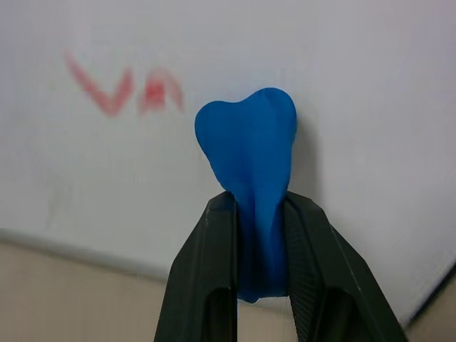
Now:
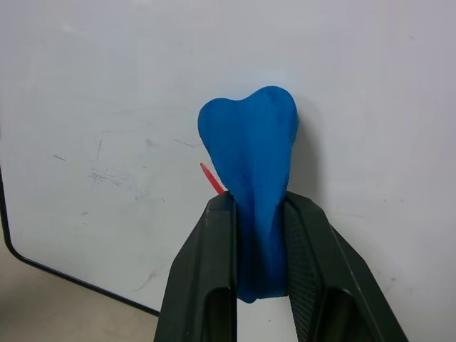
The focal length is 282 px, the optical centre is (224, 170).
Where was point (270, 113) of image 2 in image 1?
moved
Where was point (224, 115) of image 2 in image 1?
moved
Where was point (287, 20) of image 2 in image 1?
out of view
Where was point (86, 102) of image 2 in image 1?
out of view
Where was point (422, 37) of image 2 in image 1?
out of view
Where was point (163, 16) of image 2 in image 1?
out of view
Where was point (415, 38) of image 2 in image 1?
out of view
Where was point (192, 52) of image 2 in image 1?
out of view
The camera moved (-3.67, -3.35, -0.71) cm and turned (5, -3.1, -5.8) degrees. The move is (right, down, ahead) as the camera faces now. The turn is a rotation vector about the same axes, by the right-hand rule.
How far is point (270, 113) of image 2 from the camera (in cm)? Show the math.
Match in image 1: it moved, so can't triangulate
Depth by eye ≈ 9.4 cm
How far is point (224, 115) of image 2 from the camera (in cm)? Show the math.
Match in image 1: it moved, so can't triangulate
Depth by eye ≈ 9.8 cm
